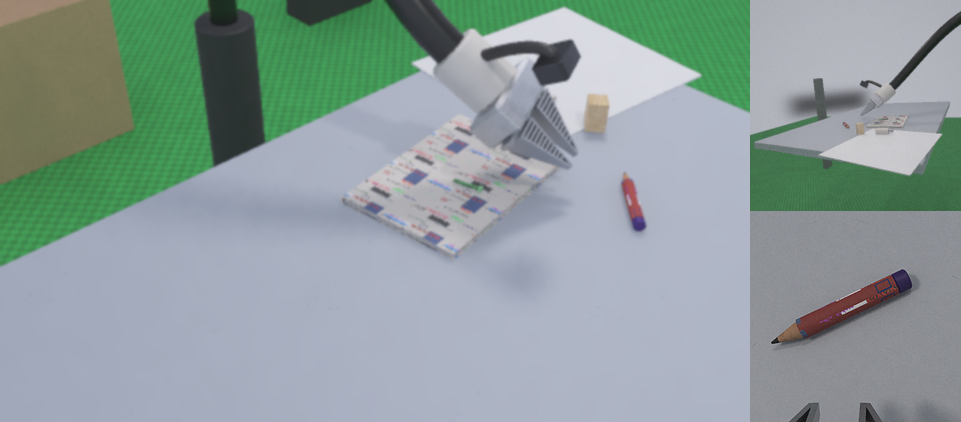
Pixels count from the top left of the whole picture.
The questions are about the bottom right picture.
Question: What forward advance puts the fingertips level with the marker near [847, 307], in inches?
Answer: 2.9

